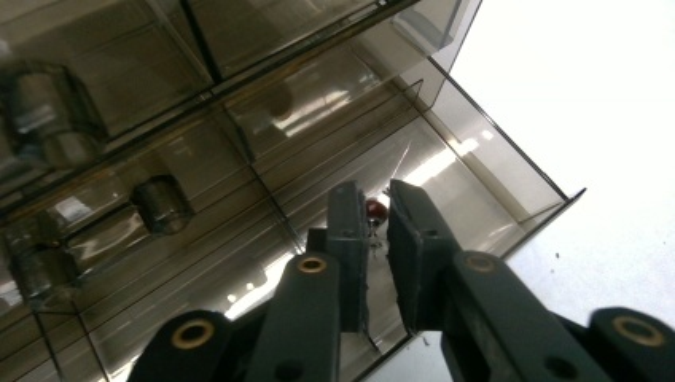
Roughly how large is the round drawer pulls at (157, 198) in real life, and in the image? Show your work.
Actual span ≈ 1.3 cm
Edges: (148, 179), (175, 233)
Span in the image = √((175 − 148)² + (233 − 179)²) = 60 px
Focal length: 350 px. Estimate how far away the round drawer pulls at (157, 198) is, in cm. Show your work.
Depth = focal length × actual span / span in the image = 350 × 1.3 / 60 = 7.6 cm
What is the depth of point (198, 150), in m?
0.08
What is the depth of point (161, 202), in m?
0.07
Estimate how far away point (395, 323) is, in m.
0.12
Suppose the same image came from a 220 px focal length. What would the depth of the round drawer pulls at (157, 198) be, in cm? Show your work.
Depth = focal length × actual span / span in the image = 220 × 1.3 / 60 = 4.8 cm
